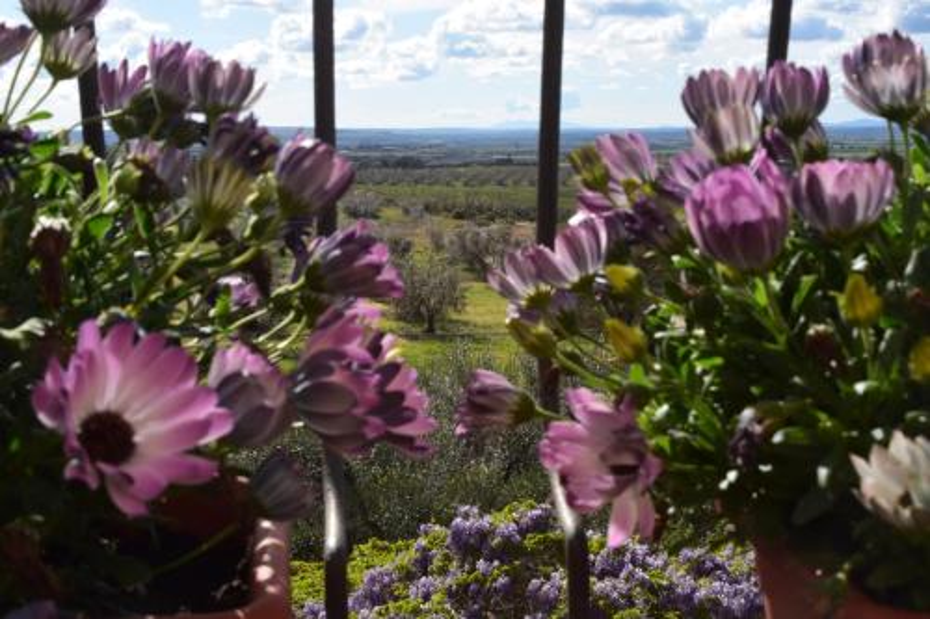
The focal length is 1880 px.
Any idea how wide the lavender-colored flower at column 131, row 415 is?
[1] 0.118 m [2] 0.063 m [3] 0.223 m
[2]

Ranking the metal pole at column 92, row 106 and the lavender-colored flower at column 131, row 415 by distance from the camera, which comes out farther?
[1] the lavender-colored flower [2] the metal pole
[2]

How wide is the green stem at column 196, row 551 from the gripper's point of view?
0.003 m

